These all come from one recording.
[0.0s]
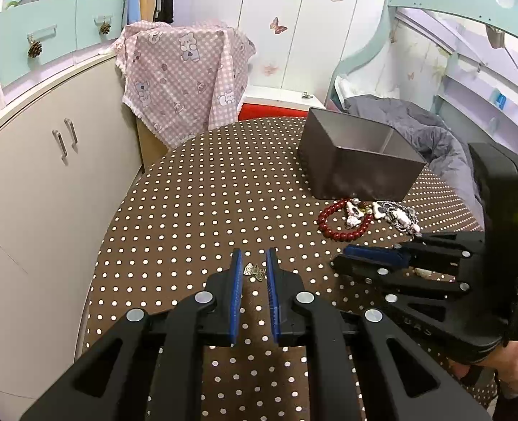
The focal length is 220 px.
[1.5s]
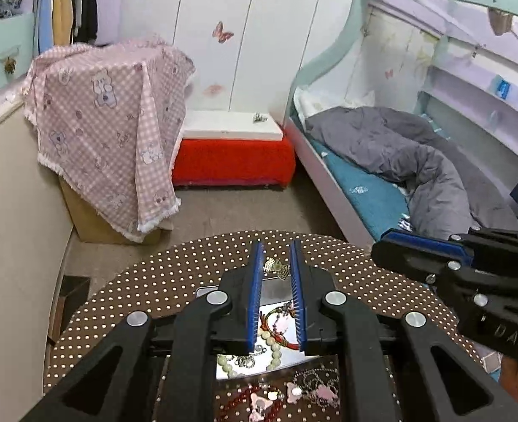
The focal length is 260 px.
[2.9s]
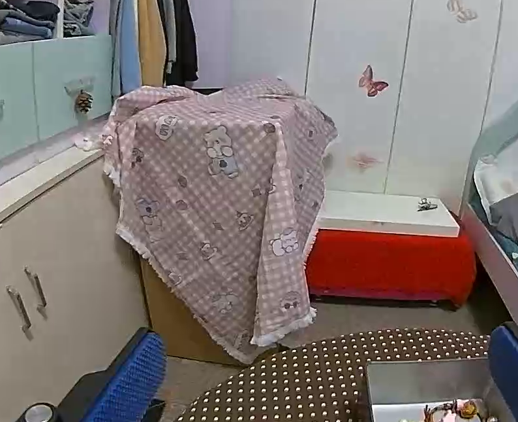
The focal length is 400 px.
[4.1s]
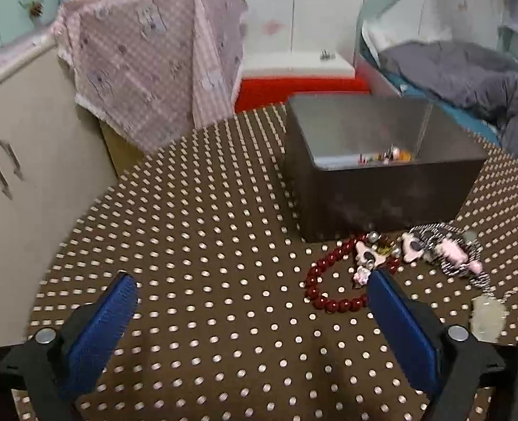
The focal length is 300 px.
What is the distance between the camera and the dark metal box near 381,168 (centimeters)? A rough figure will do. about 16 centimetres
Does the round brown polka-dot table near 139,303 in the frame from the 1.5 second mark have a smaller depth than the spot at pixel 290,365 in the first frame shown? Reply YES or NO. NO
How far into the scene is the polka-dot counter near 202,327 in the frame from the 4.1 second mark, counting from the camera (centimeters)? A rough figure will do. about 17 centimetres
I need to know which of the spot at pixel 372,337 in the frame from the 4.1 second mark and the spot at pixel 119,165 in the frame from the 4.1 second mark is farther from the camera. the spot at pixel 119,165 in the frame from the 4.1 second mark
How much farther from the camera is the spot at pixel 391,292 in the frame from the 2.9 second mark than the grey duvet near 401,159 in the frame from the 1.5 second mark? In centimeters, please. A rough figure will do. 49 centimetres
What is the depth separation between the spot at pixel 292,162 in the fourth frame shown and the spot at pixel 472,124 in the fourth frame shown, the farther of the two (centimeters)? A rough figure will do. about 64 centimetres
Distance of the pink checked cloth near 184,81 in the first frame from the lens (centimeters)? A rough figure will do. about 79 centimetres
